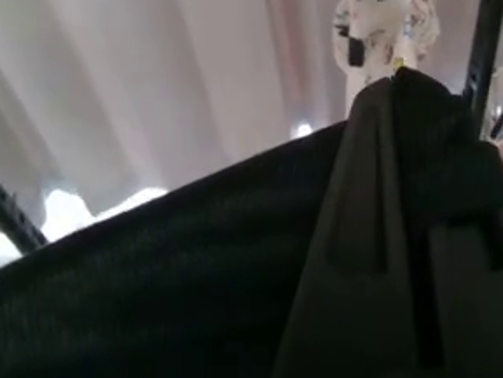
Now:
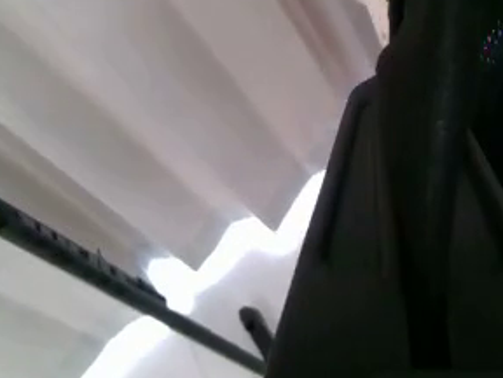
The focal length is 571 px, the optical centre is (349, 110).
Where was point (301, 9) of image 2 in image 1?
[288, 34]
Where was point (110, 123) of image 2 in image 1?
[72, 69]
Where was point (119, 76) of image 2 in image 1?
[99, 30]
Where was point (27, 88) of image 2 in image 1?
[8, 9]
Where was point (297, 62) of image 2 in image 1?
[266, 78]
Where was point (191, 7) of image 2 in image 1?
out of view
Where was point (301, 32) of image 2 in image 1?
[280, 54]
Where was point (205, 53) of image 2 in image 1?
[186, 40]
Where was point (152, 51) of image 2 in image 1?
[139, 21]
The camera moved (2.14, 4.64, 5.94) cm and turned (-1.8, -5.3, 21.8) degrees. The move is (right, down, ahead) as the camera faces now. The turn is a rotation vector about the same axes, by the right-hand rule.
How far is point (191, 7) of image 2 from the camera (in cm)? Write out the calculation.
In image 1: out of view, so can't triangulate
Depth by eye ≈ 102.3 cm
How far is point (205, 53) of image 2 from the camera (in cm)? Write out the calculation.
In image 1: (186, 40)
Lens distortion: small
Corrected for the turn = (186, 40) rotated by (1.8, 5.3, -21.8) degrees = (223, 79)
Parallax in y = 79 − 53 = 26 px
Pixels from centre = 79 − 110 = -31 px
Depth = (focal length × move down − pixels from centre × move ahead) / parallax = (571 × 4.64 − (-31) × 5.94) / 26 = (2649.44 − (-184.14)) / 26 = 2833.58 / 26 = 109.0 cm
